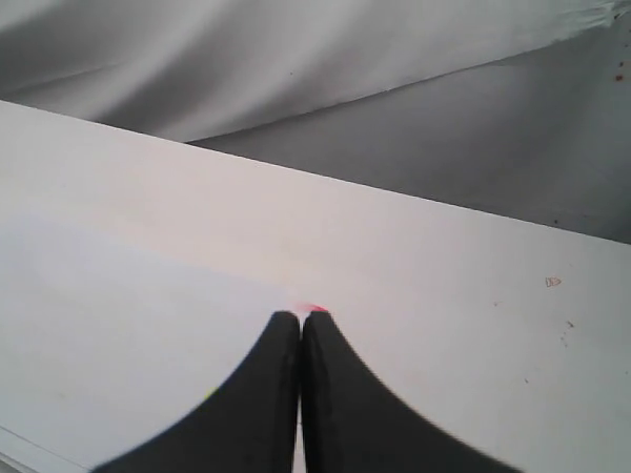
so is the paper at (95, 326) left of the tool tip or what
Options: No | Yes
Yes
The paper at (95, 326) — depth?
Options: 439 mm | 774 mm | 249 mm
439 mm
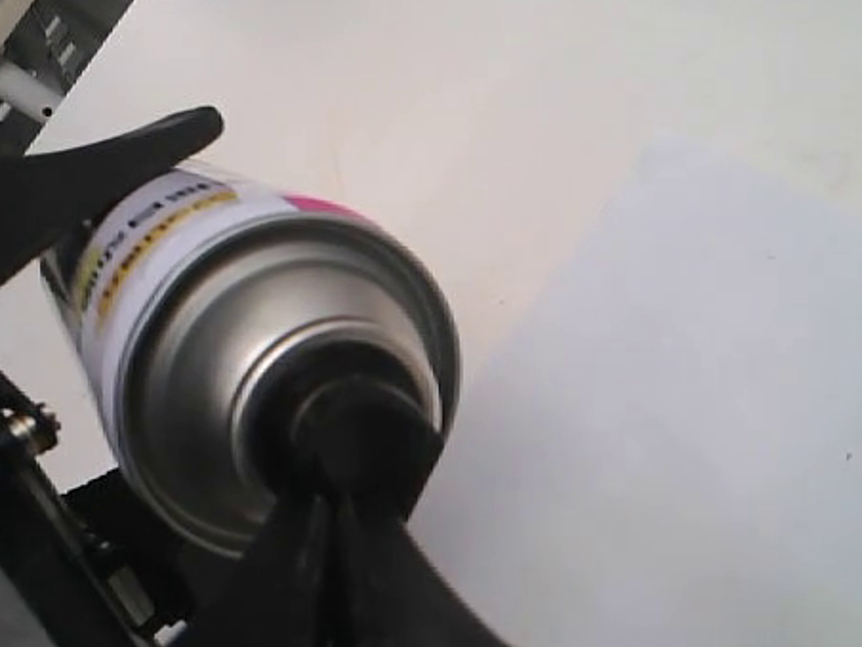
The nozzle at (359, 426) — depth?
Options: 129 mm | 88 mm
129 mm
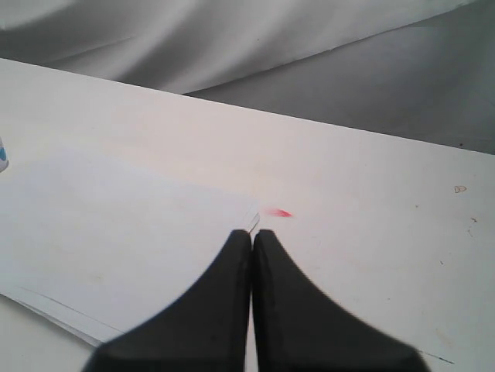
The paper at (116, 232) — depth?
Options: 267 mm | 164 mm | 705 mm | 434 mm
434 mm
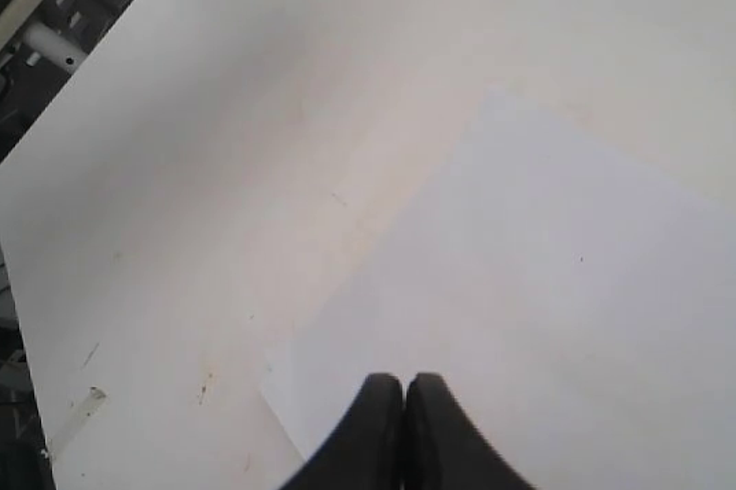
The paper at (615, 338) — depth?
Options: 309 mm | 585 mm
309 mm
